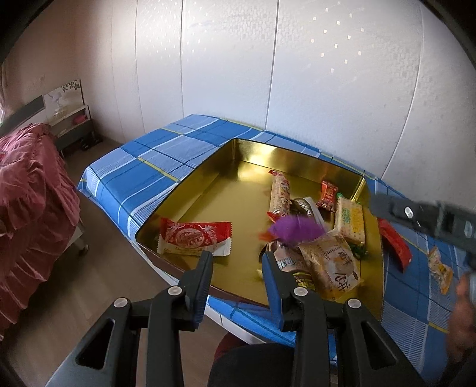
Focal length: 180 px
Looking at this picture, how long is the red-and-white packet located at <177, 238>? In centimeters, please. approximately 8.9 centimeters
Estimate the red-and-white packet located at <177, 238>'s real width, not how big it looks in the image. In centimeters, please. approximately 3.9 centimeters
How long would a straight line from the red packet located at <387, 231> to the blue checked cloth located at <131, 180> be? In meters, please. approximately 0.492 meters
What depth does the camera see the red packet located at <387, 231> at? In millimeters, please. approximately 236 millimeters
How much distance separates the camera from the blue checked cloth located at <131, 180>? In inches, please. approximately 12.7 inches
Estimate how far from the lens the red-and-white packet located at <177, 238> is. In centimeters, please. approximately 20.9 centimeters
